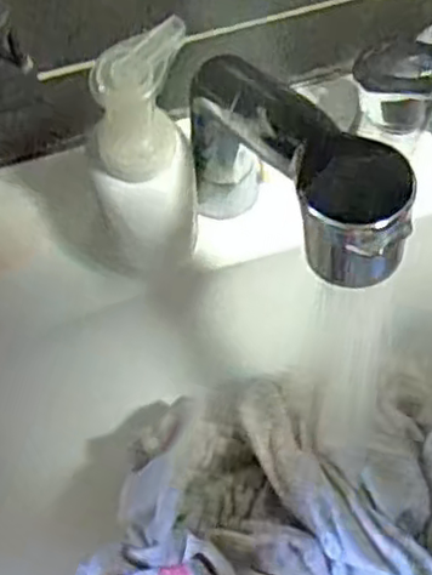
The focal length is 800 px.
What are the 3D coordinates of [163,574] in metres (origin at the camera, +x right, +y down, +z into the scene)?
(-0.027, 0.148, 0.408)

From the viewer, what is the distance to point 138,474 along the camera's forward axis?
1.541 feet

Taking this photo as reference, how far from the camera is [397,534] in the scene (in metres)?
0.436

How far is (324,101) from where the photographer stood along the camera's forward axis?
59.2 centimetres

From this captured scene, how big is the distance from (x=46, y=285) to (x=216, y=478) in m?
0.173

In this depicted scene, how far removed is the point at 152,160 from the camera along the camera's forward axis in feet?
1.421

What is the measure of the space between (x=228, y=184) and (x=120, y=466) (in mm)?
224

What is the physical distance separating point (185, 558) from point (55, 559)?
170mm

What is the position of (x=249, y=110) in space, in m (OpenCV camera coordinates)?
(0.016, -0.086, 0.392)

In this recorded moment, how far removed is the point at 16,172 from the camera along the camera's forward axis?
20.90 inches

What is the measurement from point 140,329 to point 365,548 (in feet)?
0.751

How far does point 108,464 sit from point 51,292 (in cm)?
13.5

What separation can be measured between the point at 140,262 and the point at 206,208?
7.5 cm

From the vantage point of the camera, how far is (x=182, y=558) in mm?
417

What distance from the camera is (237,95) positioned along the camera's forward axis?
0.403 meters

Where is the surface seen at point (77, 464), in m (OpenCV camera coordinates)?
(-0.101, 0.128, 0.575)

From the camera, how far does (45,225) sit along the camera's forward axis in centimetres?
52.3

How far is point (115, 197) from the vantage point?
443mm
